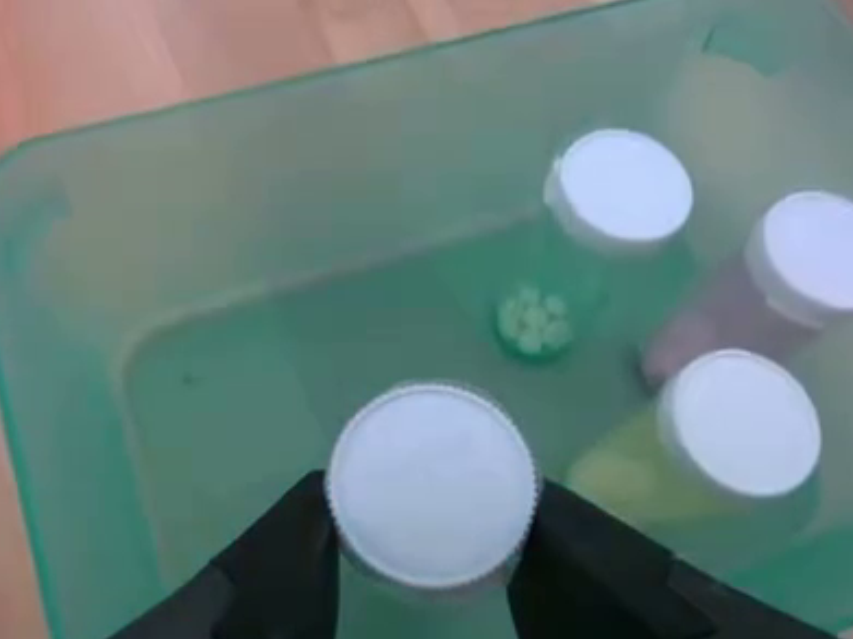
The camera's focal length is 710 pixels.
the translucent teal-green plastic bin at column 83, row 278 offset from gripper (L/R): 8.7 centimetres to the left
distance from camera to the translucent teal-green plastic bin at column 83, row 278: 19.1 centimetres
